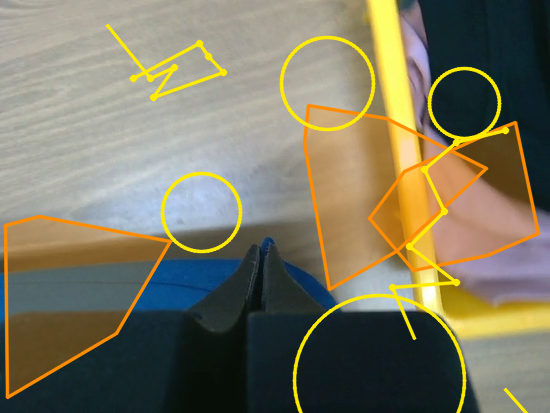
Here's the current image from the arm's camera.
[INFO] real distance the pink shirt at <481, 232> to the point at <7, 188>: 341 mm.
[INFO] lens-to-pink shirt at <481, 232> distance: 182 mm.
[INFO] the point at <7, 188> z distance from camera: 269 mm.
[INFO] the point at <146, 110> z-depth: 247 mm.
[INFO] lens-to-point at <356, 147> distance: 230 mm.
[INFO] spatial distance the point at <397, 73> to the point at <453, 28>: 36 mm.
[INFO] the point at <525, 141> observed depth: 161 mm.
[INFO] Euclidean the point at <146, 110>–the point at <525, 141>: 237 mm.
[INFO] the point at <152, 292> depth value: 201 mm.
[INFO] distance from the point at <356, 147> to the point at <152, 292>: 161 mm.
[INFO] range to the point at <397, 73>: 161 mm.
